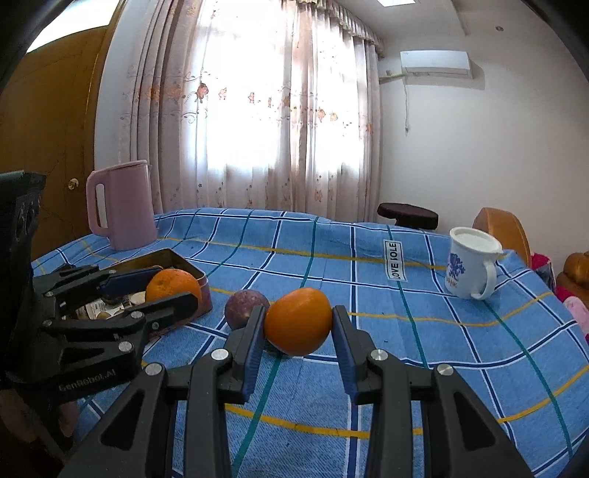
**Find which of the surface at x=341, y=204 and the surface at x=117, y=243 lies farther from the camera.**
the surface at x=341, y=204

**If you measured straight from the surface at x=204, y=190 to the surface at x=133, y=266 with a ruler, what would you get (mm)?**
937 millimetres

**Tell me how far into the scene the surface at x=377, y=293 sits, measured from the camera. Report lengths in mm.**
311 millimetres

